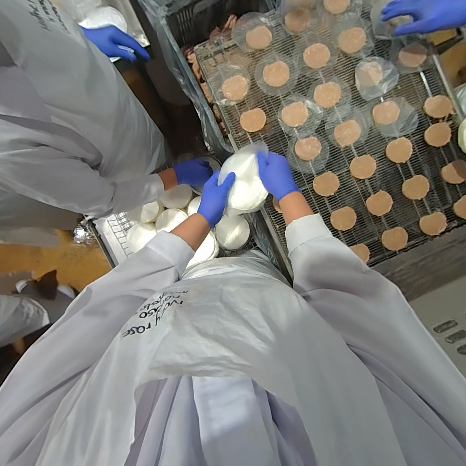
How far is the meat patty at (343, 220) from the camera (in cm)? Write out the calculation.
Edges: (330, 218), (356, 218)
Actual span ≈ 7.7 cm
Span in the image = 356 - 330 = 26 px
Focal length ≈ 210 px
Distance from the camera = focal length × actual span / span in the image = 210 × 7.7 / 26 = 62.2 cm
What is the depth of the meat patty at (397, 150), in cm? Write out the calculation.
Edges: (385, 150), (413, 150)
Actual span ≈ 7.9 cm
Span in the image = 413 - 385 = 28 px
Distance from the camera = focal length × actual span / span in the image = 210 × 7.9 / 28 = 59.2 cm
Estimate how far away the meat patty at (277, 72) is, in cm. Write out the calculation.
Edges: (262, 74), (290, 74)
Actual span ≈ 7.7 cm
Span in the image = 290 - 262 = 28 px
Distance from the camera = focal length × actual span / span in the image = 210 × 7.7 / 28 = 57.8 cm
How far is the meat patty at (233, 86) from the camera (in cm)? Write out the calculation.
Edges: (221, 88), (249, 88)
Actual span ≈ 7.7 cm
Span in the image = 249 - 221 = 28 px
Distance from the camera = focal length × actual span / span in the image = 210 × 7.7 / 28 = 57.8 cm
